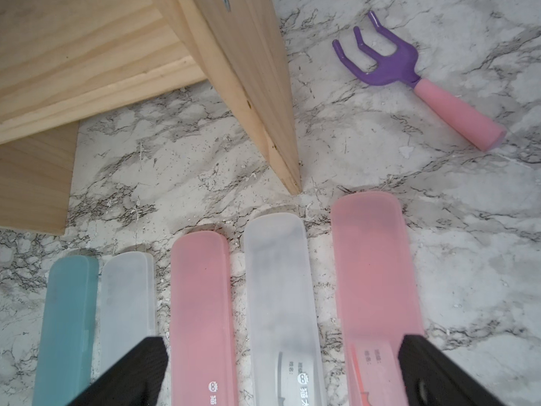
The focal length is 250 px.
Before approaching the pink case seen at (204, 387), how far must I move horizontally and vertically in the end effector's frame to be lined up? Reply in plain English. The sideways and vertical offset from the gripper's axis to the pink case seen at (204, 387) is 8 cm to the left and 20 cm down.
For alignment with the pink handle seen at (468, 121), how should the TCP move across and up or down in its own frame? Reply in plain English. To center the pink handle seen at (468, 121) on the tool axis, the gripper moves 20 cm to the right and 5 cm up.
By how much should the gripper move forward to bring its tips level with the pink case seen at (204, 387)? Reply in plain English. Only counting the approach direction, the pink case seen at (204, 387) is forward of the fingertip plane by 11 cm.
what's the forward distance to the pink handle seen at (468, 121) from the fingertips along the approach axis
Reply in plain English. The approach-axis offset between the TCP and the pink handle seen at (468, 121) is 21 cm.
